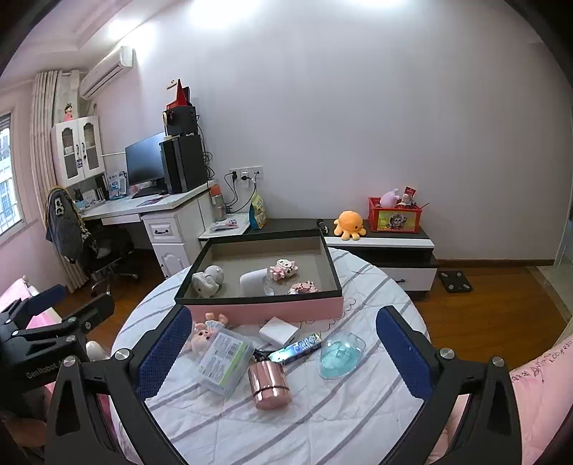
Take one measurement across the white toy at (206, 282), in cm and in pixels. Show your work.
Actual size ≈ 6.6 cm
Opposite edges: (194, 289), (224, 274)
Apparent size = sqrt((224 - 194)^2 + (289 - 274)^2) = 34 px
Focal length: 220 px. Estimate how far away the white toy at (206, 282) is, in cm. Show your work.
Distance = focal length * actual size / apparent size = 220 * 6.6 / 34 = 42.7 cm
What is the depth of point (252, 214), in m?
1.436
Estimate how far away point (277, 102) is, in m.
1.235
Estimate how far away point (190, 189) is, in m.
1.331
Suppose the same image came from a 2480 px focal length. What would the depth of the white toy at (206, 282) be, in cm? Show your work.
Distance = focal length * actual size / apparent size = 2480 * 6.6 / 34 = 481.4 cm
